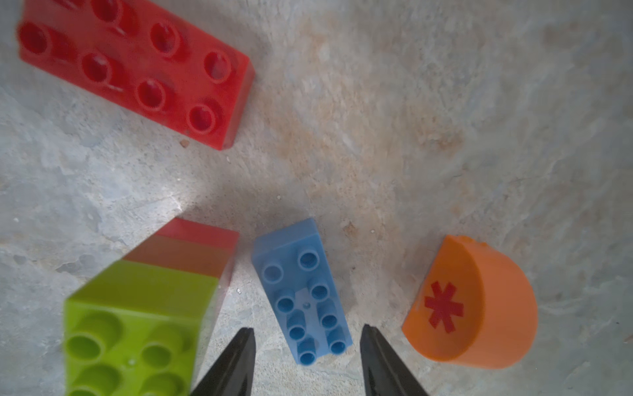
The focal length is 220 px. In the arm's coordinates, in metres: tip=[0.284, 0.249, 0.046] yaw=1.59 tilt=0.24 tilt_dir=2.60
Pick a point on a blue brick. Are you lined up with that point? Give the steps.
Blue brick: at (301, 291)
Spot straight below the gripper: (305, 319)
Offset right in the picture ≈ -0.002 m
Offset up in the picture ≈ 0.013 m
Picture right, in the arm's axes = (cos(yaw), sin(yaw)) = (cos(1.59), sin(1.59)) = (-0.019, 1.000)
Picture up, in the arm's axes = (-sin(yaw), cos(yaw)) = (-1.000, -0.019)
Move = offset right × picture right + offset up × picture up = -0.002 × (-0.019, 1.000) + 0.013 × (-1.000, -0.019) = (-0.013, -0.002) m
Goal = tip + move = (0.284, 0.249) + (-0.013, -0.002) = (0.271, 0.247) m
Length of the move = √((-0.013)² + (-0.002)²) = 0.013 m
Lined up (within 0.02 m)? 0.013 < 0.02, so yes
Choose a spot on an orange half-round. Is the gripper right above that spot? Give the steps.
Orange half-round: at (480, 309)
Spot straight below the gripper: (305, 319)
Offset right in the picture ≈ 0.080 m
Offset up in the picture ≈ 0.006 m
Picture right, in the arm's axes = (cos(yaw), sin(yaw)) = (cos(1.59), sin(1.59)) = (-0.019, 1.000)
Picture up, in the arm's axes = (-sin(yaw), cos(yaw)) = (-1.000, -0.019)
Move = offset right × picture right + offset up × picture up = 0.080 × (-0.019, 1.000) + 0.006 × (-1.000, -0.019) = (-0.008, 0.080) m
Goal = tip + move = (0.284, 0.249) + (-0.008, 0.080) = (0.276, 0.329) m
Length of the move = √((-0.008)² + 0.080²) = 0.080 m
Lined up (within 0.02 m)? 0.080 ≥ 0.02, so no
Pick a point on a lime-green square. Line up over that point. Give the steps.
Lime-green square: at (137, 326)
Spot straight below the gripper: (305, 319)
Offset right in the picture ≈ -0.048 m
Offset up in the picture ≈ 0.031 m, ignoring height (the point only appears below the landing spot because of the viewpoint)
Picture right, in the arm's axes = (cos(yaw), sin(yaw)) = (cos(1.59), sin(1.59)) = (-0.019, 1.000)
Picture up, in the arm's axes = (-sin(yaw), cos(yaw)) = (-1.000, -0.019)
Move = offset right × picture right + offset up × picture up = -0.048 × (-0.019, 1.000) + 0.031 × (-1.000, -0.019) = (-0.030, -0.049) m
Goal = tip + move = (0.284, 0.249) + (-0.030, -0.049) = (0.254, 0.200) m
Length of the move = √((-0.030)² + (-0.049)²) = 0.057 m
Already lined up (within 0.02 m)? 0.057 ≥ 0.02, so no
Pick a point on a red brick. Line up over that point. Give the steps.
Red brick: at (137, 65)
Spot straight below the gripper: (305, 319)
Offset right in the picture ≈ -0.056 m
Offset up in the picture ≈ 0.098 m
Picture right, in the arm's axes = (cos(yaw), sin(yaw)) = (cos(1.59), sin(1.59)) = (-0.019, 1.000)
Picture up, in the arm's axes = (-sin(yaw), cos(yaw)) = (-1.000, -0.019)
Move = offset right × picture right + offset up × picture up = -0.056 × (-0.019, 1.000) + 0.098 × (-1.000, -0.019) = (-0.097, -0.058) m
Goal = tip + move = (0.284, 0.249) + (-0.097, -0.058) = (0.187, 0.191) m
Length of the move = √((-0.097)² + (-0.058)²) = 0.113 m
Already lined up (within 0.02 m)? 0.113 ≥ 0.02, so no
